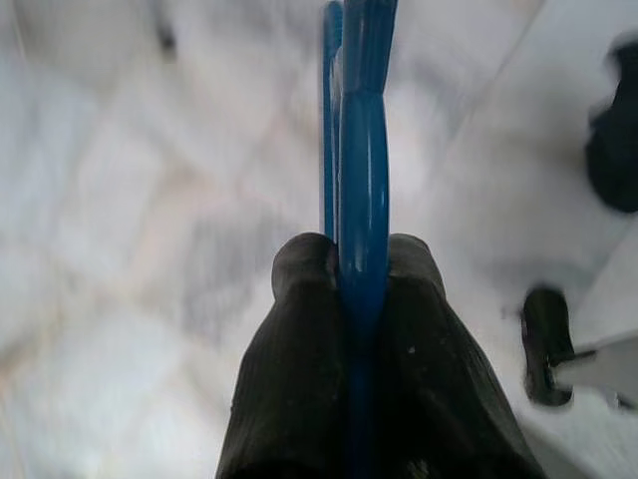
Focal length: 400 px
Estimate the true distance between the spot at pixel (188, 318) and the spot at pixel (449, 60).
Somewhere around 60.2 cm.
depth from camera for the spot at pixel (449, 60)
It's roughly 65.5 cm from the lens.
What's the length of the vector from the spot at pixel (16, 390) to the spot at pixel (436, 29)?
About 93.2 cm, straight-line.
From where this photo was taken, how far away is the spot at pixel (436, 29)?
About 65.7 cm from the camera.
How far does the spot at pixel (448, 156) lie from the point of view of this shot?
65.1 cm, roughly.
